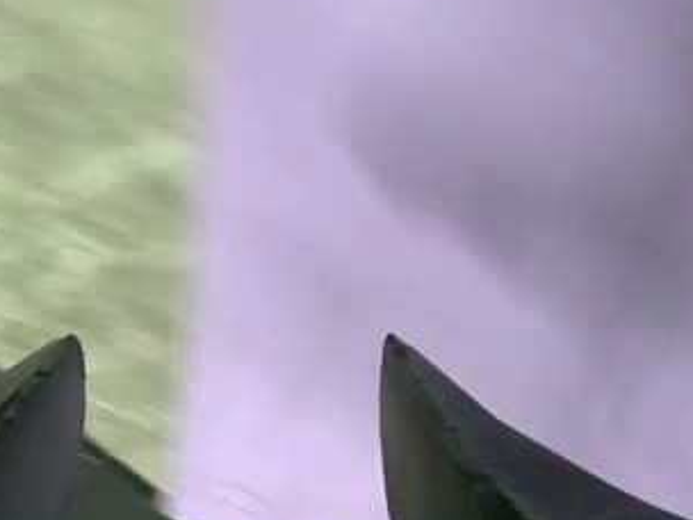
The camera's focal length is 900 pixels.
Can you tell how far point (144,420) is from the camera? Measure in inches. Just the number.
11
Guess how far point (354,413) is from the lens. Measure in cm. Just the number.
26
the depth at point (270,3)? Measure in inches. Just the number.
8
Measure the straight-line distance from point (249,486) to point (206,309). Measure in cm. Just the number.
7
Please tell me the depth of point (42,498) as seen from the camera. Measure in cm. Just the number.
12
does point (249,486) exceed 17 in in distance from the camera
No
